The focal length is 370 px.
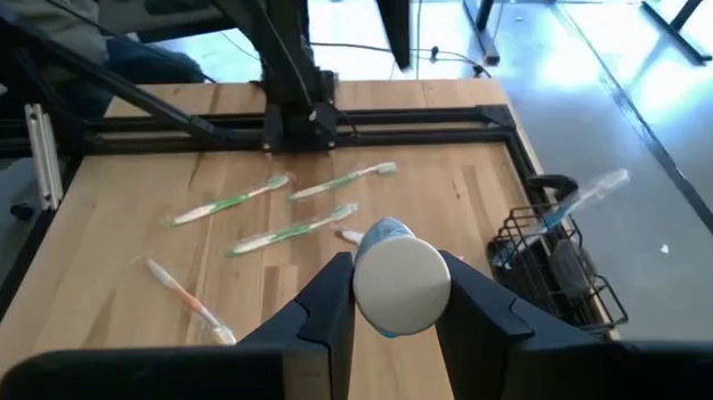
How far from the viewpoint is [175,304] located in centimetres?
47.5

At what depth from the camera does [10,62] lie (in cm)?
47.8

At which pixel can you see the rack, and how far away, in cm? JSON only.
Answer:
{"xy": [556, 264], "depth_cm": 45.0}

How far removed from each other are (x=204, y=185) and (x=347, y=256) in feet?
1.802

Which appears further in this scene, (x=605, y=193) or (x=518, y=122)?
(x=518, y=122)

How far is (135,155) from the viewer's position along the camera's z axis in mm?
630

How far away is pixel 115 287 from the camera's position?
48.8 centimetres

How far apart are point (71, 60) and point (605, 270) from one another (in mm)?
1759

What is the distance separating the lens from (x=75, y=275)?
0.498 metres

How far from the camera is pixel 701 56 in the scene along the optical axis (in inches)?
93.65

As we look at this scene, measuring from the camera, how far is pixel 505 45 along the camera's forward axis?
8.128 feet

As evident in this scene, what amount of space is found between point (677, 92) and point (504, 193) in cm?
241.4

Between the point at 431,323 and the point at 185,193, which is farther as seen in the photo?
the point at 185,193

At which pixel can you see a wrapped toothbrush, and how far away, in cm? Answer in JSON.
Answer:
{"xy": [584, 201], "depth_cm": 43.1}

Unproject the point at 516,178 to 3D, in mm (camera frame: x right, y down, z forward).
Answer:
(268, -36, 614)

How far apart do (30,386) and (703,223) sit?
223.8 centimetres

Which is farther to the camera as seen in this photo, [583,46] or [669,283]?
[583,46]

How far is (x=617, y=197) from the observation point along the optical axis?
1.698 meters

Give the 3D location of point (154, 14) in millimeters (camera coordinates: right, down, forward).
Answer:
(-421, -388, 771)
